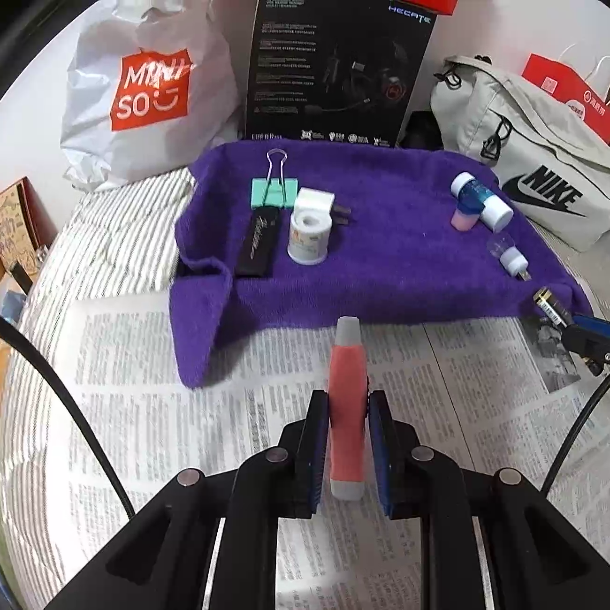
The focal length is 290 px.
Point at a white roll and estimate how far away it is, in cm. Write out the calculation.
Position in the image: (308, 225)
Edges: (289, 235), (328, 239)
Size in pixels = √((328 − 289)² + (239 − 235)²) = 39 px
True size ≈ 2.7 cm
Distance = focal length × true size / size in pixels = 290 × 2.7 / 39 = 20.1 cm
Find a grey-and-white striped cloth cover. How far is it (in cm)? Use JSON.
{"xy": [116, 246], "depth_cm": 19.1}
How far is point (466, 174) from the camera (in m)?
0.29
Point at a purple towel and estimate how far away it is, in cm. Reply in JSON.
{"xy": [400, 265], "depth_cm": 22.3}
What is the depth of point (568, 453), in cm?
15.8
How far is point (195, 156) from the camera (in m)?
0.26
